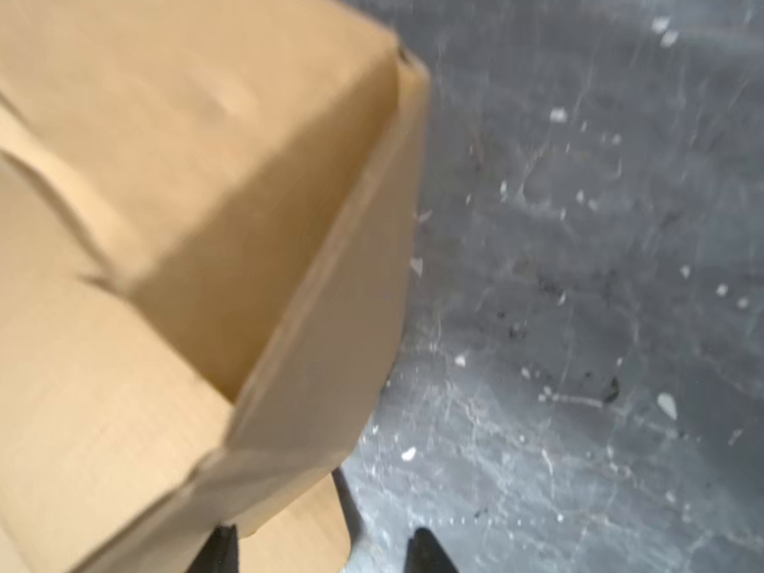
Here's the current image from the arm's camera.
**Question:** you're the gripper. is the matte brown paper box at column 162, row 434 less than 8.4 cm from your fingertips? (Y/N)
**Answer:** N

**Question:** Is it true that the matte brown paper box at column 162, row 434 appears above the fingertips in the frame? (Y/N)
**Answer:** Y

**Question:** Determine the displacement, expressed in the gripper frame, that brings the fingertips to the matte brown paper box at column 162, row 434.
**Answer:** left 8.2 cm / down 8.0 cm / forward 11.8 cm

